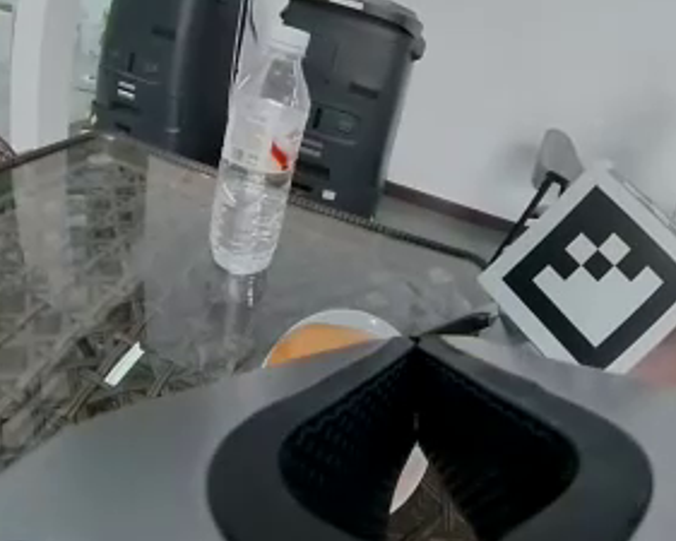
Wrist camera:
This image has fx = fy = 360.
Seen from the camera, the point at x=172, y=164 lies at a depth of 474 mm.
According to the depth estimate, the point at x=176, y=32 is 1186 mm from the camera.
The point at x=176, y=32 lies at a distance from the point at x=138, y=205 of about 1221 mm.
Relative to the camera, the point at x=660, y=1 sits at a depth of 1149 mm.
